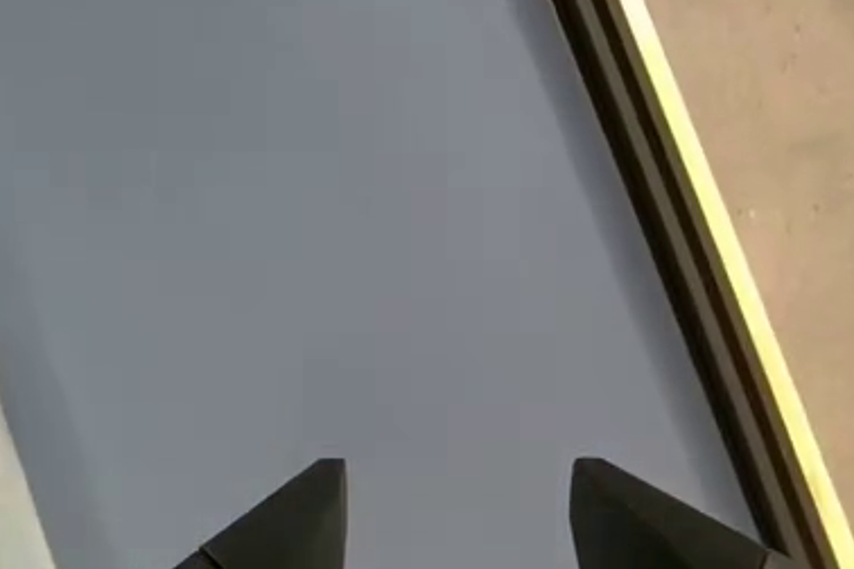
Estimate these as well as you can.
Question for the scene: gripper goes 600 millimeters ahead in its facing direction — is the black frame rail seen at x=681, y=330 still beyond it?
No.

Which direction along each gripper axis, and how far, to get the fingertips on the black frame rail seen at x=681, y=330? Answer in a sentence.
Go 112 millimeters right, 42 millimeters down and 222 millimeters forward.

